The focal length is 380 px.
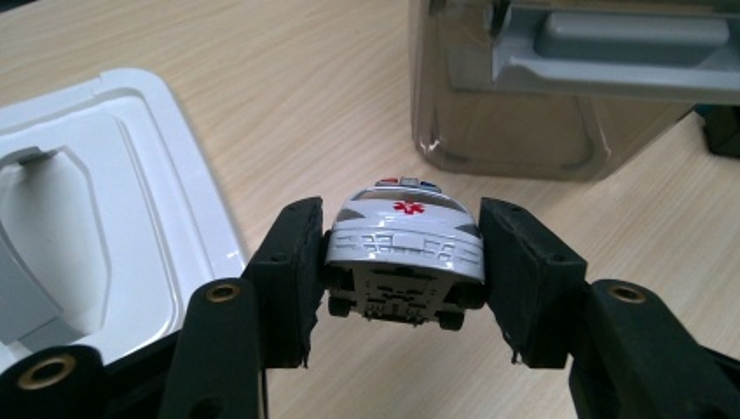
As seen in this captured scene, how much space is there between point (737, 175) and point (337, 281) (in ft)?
0.92

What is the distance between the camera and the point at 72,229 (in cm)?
20.4

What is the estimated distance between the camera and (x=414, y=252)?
0.281ft

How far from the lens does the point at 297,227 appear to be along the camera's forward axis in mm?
87

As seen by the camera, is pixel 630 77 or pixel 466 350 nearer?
pixel 630 77

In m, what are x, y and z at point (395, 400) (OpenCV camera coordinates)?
(0.011, 0.085, 0.168)

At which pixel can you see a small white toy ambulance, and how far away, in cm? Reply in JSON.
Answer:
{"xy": [405, 236], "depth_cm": 8.8}

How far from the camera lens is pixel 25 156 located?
0.21 meters

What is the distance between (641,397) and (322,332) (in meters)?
0.15

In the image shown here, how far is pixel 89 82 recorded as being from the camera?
258mm

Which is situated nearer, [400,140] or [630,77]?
[630,77]

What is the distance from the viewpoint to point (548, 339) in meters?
0.07

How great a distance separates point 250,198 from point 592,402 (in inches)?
7.67

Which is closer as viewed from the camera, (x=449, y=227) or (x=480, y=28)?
(x=449, y=227)

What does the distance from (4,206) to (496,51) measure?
0.27m

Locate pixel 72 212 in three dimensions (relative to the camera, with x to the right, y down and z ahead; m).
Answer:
(-0.165, 0.001, 0.208)

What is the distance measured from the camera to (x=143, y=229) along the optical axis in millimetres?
199

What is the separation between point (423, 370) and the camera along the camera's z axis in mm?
175
